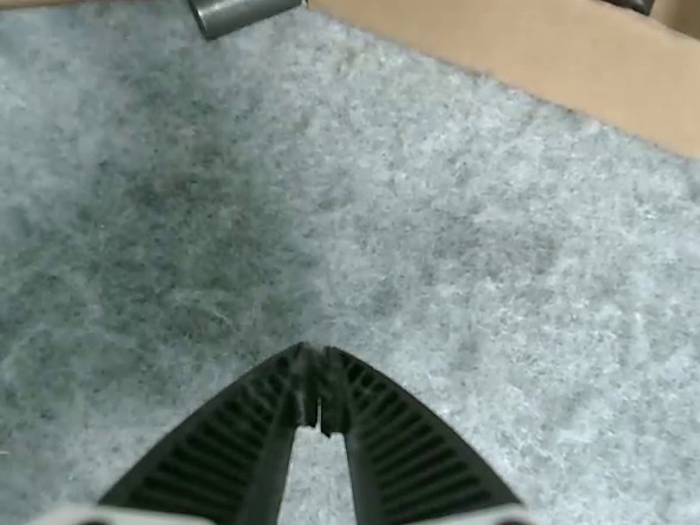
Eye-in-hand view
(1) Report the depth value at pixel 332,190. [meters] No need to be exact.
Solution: 0.17m
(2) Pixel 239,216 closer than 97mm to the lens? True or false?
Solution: false
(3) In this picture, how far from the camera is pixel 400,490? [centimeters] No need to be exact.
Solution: 8cm
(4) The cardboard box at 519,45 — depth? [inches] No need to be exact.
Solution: 6in
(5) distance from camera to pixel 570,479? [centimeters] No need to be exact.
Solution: 16cm
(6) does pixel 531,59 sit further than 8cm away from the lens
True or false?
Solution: true
